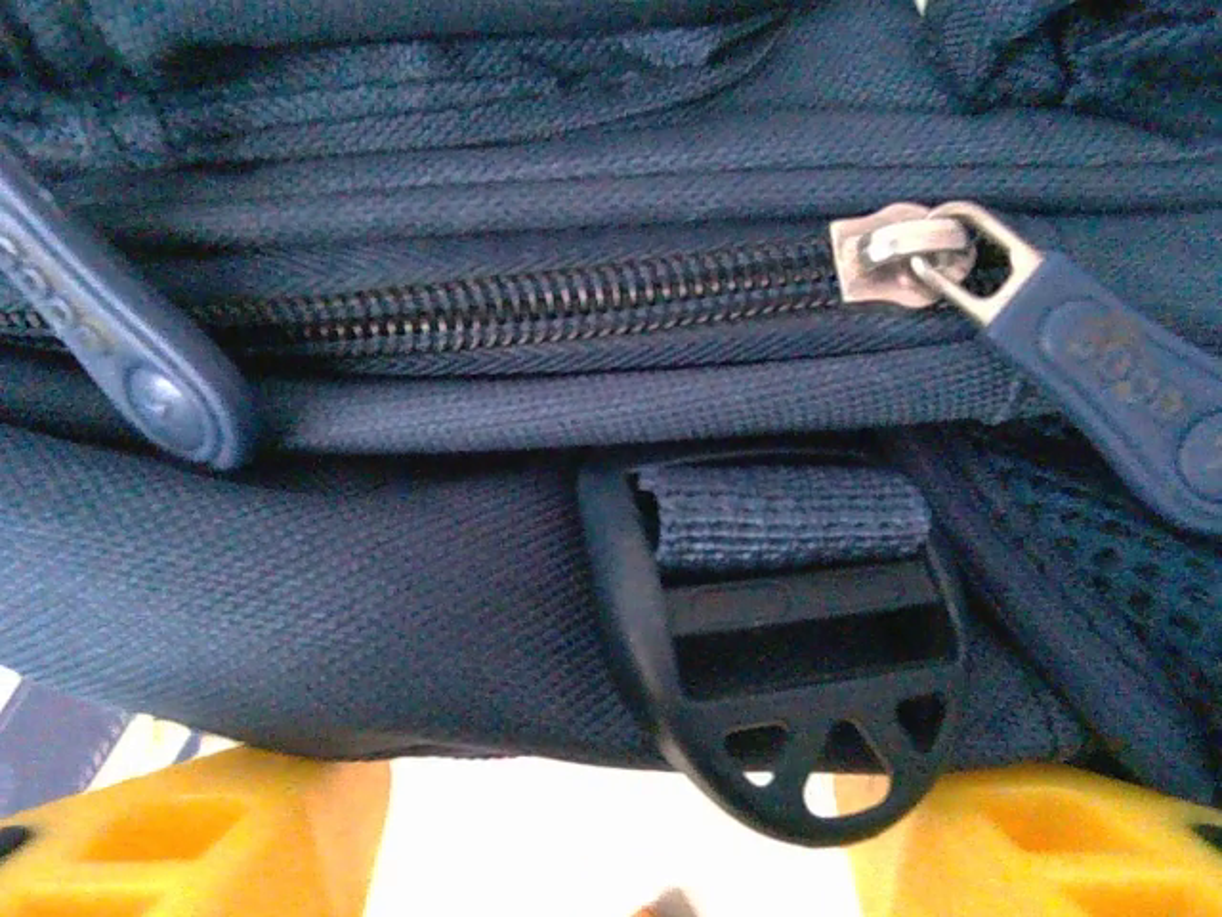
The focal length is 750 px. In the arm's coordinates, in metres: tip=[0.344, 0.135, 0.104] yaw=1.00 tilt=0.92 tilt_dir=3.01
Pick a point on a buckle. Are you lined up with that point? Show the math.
Buckle: at (793, 660)
Going straight down, the gripper lands at: (616, 750)
Error right in the picture ≈ 0.028 m
Error up in the picture ≈ 0.008 m
Picture right, in the arm's axes = (cos(yaw), sin(yaw)) = (cos(1.00), sin(1.00)) = (0.540, 0.841)
Picture up, in the arm's axes = (-sin(yaw), cos(yaw)) = (-0.841, 0.540)
Move = error right × picture right + error up × picture up = 0.028 × (0.540, 0.841) + 0.008 × (-0.841, 0.540) = (0.008, 0.028) m
New position = tip + move = (0.344, 0.135) + (0.008, 0.028) = (0.352, 0.163) m
Length of the move = √(0.008² + 0.028²) = 0.029 m
Lined up (within 0.02 m)? 0.029 ≥ 0.02, so no
